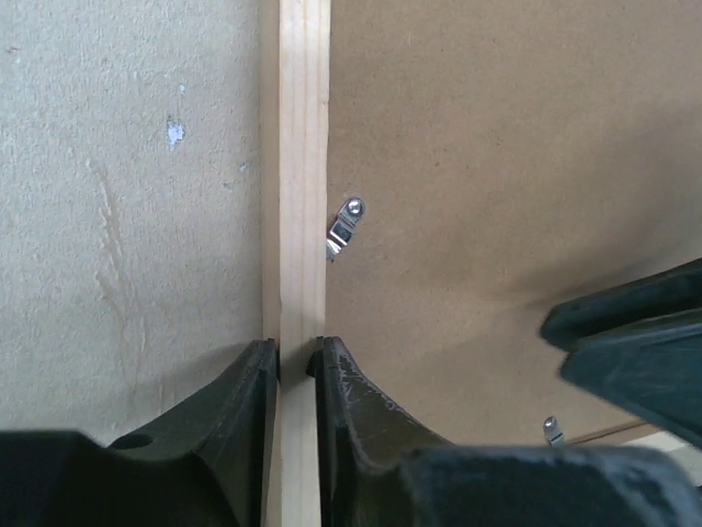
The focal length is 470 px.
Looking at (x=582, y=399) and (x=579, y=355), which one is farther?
(x=582, y=399)

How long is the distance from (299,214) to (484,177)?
76mm

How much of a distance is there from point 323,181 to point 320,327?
0.04 metres

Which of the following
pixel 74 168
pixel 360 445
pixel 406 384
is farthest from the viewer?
pixel 406 384

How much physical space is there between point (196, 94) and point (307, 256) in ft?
0.19

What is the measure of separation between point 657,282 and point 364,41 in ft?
0.40

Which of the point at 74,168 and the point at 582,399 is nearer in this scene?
the point at 74,168

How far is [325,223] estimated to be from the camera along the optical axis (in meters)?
0.14

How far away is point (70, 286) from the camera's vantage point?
0.13 meters

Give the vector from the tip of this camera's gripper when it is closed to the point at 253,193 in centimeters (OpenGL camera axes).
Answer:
(-1.4, 4.9, -0.2)

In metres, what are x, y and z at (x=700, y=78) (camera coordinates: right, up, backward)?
(0.152, 0.081, -0.214)

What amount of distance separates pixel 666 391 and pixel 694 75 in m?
0.15

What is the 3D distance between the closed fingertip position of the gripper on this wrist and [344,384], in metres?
0.05

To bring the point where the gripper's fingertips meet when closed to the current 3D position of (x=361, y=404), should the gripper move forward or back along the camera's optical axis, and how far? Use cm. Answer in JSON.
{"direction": "back", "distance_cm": 5.8}

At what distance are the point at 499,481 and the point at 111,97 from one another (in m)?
0.14

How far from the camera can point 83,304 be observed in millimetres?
134

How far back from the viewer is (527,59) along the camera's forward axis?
6.83 inches

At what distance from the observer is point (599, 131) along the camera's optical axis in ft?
0.64

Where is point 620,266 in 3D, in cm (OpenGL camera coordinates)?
(12.1, -0.1, -21.9)

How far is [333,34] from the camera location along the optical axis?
0.14 m

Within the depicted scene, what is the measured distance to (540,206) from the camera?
191mm

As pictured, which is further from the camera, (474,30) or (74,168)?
(474,30)

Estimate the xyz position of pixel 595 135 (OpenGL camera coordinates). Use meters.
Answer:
(0.098, 0.052, -0.196)

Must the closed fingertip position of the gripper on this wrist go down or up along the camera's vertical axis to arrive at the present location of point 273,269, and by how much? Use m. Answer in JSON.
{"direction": "up", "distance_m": 0.025}

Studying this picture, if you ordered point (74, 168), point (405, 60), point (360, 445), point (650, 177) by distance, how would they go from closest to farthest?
point (360, 445), point (74, 168), point (405, 60), point (650, 177)

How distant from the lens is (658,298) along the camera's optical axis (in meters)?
0.16

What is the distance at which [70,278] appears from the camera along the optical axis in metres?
0.13
